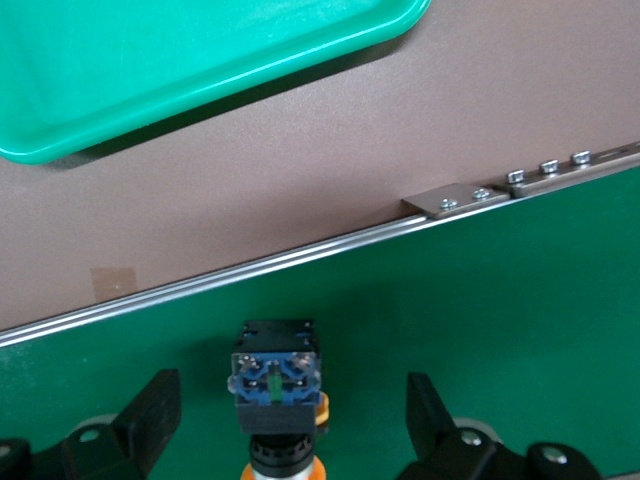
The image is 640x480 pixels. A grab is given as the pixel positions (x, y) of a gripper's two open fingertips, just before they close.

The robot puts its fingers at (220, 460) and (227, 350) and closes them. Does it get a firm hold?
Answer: No

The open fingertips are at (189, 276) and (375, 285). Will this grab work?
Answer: No

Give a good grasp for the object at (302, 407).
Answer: [[218, 361], [346, 361]]

